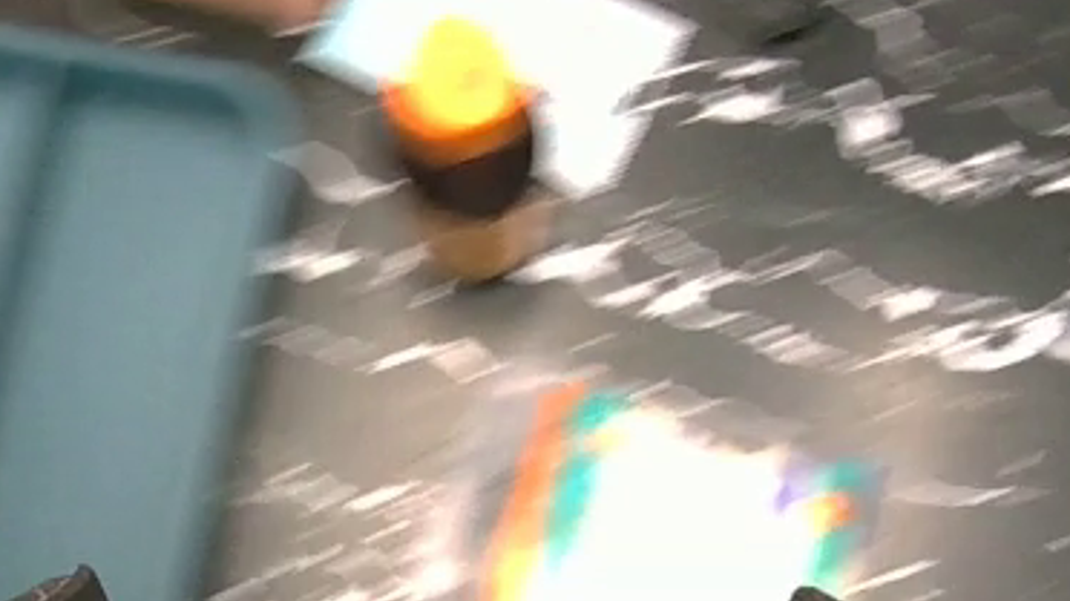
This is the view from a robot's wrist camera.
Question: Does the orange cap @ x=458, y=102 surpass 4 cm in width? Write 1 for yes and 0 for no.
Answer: 0

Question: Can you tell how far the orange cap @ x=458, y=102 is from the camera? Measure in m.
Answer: 0.251

